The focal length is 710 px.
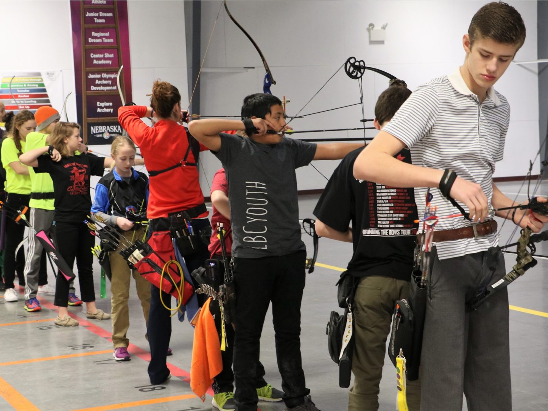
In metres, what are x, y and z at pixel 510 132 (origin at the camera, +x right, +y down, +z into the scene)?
(5.38, -1.67, 16.04)

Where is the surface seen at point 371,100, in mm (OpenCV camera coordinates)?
(2081, -2252, 15160)

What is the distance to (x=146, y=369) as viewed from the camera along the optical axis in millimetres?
4383

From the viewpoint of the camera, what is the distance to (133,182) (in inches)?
192

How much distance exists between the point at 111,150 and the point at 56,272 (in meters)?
3.68

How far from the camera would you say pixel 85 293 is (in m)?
5.71

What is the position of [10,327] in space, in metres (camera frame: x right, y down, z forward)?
(-2.06, 0.95, 5.63)

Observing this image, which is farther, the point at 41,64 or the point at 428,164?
the point at 41,64

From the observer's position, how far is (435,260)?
199 cm

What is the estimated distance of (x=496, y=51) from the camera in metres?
1.86

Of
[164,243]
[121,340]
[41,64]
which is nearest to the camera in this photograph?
[164,243]

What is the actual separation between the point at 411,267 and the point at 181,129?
164cm

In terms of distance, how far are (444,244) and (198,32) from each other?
485 inches

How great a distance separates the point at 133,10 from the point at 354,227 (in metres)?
11.7

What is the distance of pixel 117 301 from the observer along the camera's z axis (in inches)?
181

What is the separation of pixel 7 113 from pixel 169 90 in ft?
11.8

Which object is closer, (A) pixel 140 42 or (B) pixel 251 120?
(B) pixel 251 120

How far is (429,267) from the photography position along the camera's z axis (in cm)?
201

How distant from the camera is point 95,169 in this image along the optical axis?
18.4 ft

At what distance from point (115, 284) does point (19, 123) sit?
2.29 m

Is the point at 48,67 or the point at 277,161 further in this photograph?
the point at 48,67

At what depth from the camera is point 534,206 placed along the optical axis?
2014 mm

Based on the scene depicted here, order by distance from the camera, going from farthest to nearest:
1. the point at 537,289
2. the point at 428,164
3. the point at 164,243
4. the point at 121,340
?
the point at 537,289
the point at 121,340
the point at 164,243
the point at 428,164
